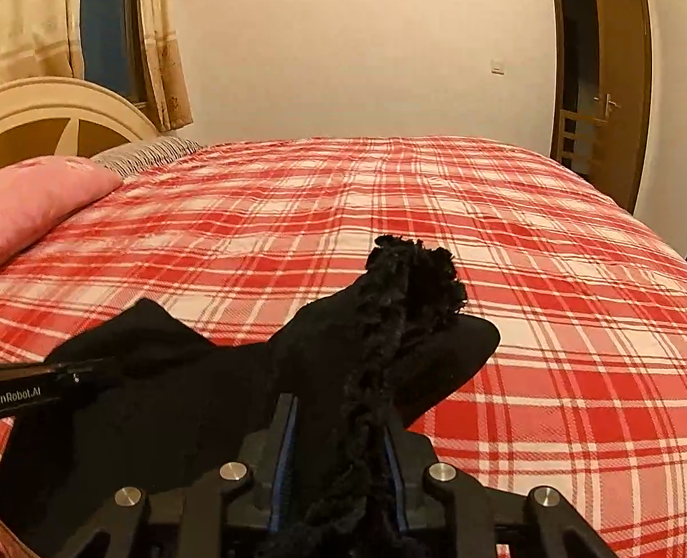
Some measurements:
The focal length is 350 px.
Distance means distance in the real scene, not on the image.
Q: Calculate the distance from the point at (x=530, y=284) to the point at (x=239, y=123).
A: 202.4 centimeters
Q: Can you estimate how far the point at (x=511, y=34) is from the point at (x=433, y=414)?
A: 253.2 centimeters
Q: Which would the camera see as farther away: the point at (x=181, y=66) or the point at (x=433, y=414)?
A: the point at (x=181, y=66)
Q: Depth reading at the point at (x=530, y=284)?
A: 37.9 centimeters
Q: Estimate depth: the point at (x=239, y=123).
A: 194.4 centimeters
